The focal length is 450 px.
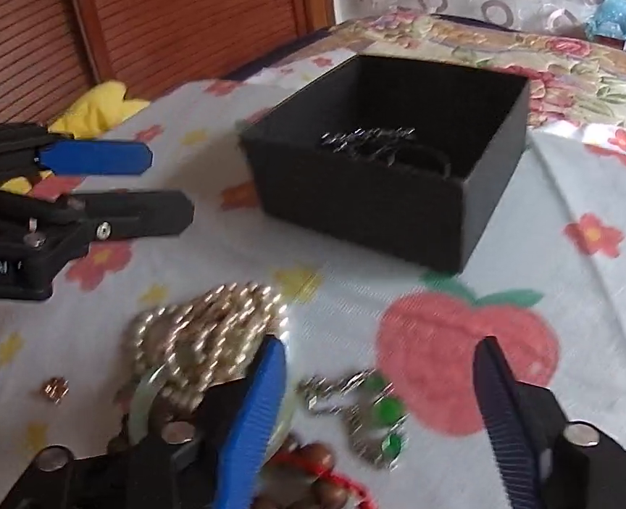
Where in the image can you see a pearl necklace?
(209, 328)

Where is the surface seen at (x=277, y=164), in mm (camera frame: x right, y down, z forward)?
(-19, -46, 230)

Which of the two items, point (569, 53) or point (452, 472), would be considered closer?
point (452, 472)

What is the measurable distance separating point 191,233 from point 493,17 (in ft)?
6.689

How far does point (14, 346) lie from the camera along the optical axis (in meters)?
0.229

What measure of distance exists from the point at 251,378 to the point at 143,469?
0.038m

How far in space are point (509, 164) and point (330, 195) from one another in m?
0.104

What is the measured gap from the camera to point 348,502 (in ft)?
0.467

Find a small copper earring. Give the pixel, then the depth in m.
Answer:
(56, 388), 0.199 m

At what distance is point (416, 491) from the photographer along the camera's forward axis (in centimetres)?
14.0

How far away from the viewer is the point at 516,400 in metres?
0.083

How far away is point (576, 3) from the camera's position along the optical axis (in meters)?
1.465

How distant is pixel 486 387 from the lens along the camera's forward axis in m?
0.099

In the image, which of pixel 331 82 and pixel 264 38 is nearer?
pixel 331 82

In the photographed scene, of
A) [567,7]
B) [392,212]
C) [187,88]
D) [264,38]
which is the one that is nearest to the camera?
[392,212]

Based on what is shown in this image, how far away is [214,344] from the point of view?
17.9 centimetres

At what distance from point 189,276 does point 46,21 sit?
83.5 cm

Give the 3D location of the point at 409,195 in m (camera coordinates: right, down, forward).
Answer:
(0.041, -0.026, 0.189)

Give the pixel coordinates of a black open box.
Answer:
(390, 162)

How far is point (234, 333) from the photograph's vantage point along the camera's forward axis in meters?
0.184
